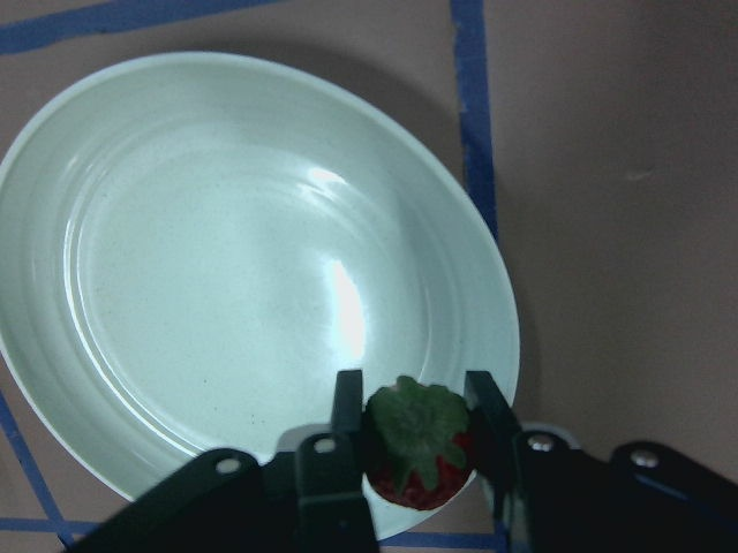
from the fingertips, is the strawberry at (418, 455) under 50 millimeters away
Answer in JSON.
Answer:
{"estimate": true}
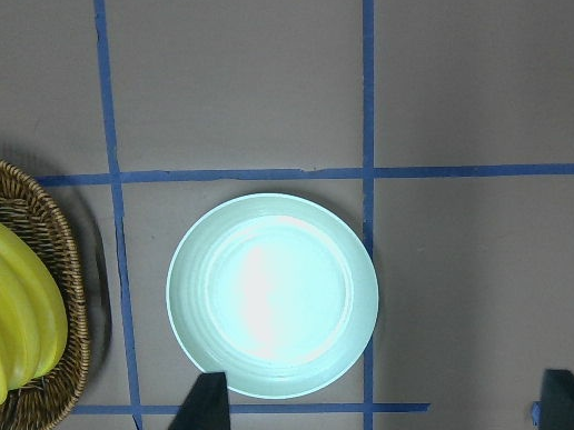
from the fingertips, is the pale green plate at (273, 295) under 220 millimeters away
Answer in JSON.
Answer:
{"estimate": false}
